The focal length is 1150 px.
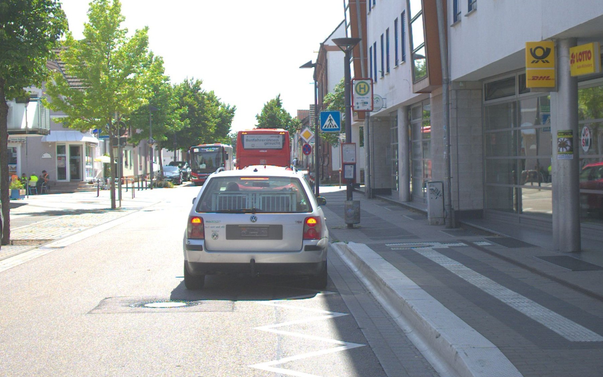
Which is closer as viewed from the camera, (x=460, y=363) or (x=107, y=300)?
(x=460, y=363)

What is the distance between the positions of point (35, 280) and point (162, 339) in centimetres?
613

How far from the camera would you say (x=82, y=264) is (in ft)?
59.3

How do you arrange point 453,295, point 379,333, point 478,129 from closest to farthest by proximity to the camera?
1. point 379,333
2. point 453,295
3. point 478,129

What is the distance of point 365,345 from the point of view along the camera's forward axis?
9803mm

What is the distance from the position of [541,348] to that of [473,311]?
2080mm

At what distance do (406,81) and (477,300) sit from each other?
24.8 m

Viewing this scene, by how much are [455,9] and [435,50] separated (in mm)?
976

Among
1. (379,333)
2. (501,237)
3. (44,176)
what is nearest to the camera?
(379,333)

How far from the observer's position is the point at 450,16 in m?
24.9

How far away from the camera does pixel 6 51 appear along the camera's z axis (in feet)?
74.7

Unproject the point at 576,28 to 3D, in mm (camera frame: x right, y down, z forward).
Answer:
(3659, -2120, 15335)

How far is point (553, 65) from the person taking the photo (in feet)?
53.6

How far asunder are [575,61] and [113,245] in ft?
32.5

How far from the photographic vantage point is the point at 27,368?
8615mm

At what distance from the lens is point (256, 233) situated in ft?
42.2

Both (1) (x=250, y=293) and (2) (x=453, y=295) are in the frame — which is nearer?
(2) (x=453, y=295)

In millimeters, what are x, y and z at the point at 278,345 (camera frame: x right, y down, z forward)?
(-197, 1312, 9659)

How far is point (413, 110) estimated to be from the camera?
3625 cm

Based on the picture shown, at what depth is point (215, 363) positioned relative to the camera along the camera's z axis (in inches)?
346

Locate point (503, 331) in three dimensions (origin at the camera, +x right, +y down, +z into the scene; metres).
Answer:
(1.65, 1.15, 9.38)

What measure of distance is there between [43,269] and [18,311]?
5.38m

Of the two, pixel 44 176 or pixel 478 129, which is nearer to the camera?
pixel 478 129
